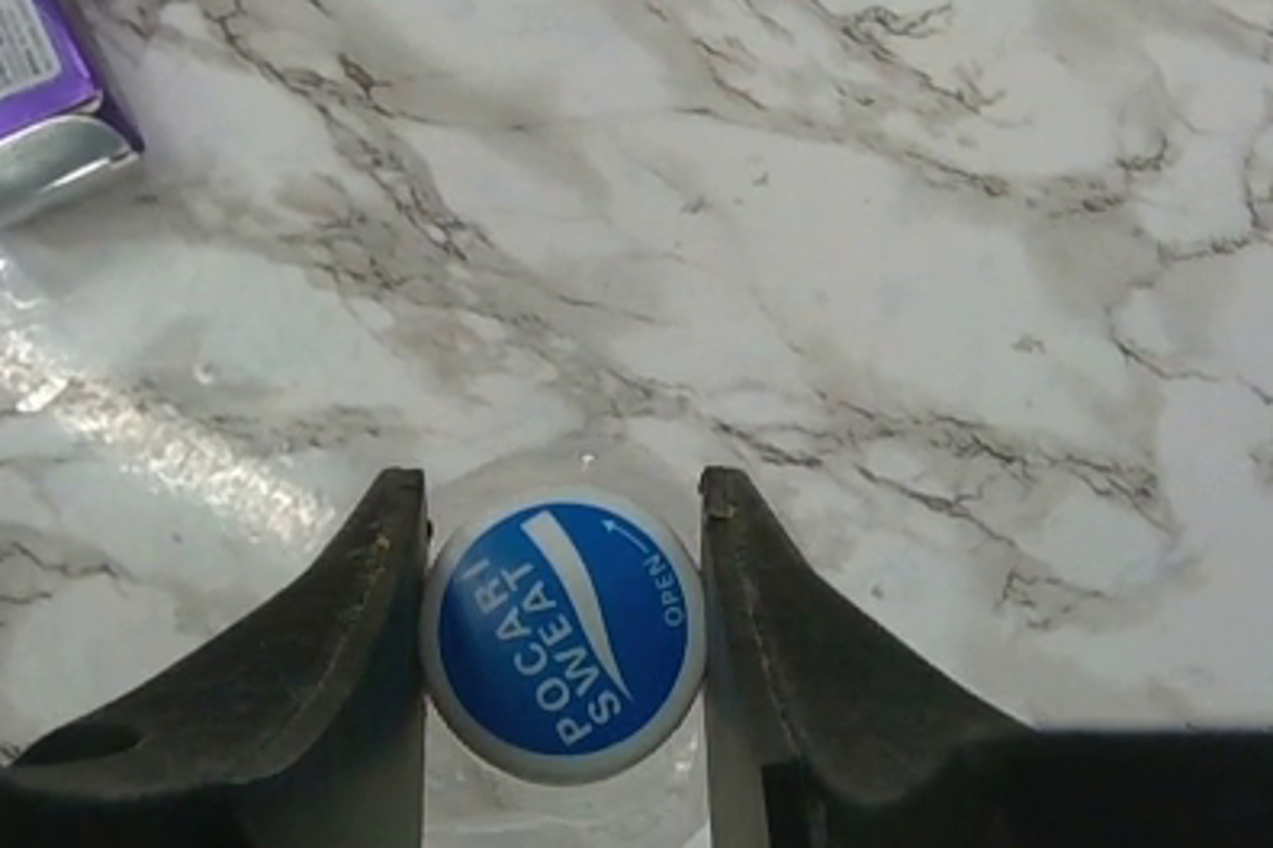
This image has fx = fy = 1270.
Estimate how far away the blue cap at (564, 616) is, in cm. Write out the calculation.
Physical size ≈ 2.6 cm
Edge pixels: (564, 493), (564, 782)
Apparent size = 782 - 493 = 289 px
Distance = focal length * physical size / apparent size = 1270 * 2.6 / 289 = 11.4 cm
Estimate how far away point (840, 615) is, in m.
0.10
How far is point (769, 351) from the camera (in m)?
0.35
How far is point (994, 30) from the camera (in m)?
0.39
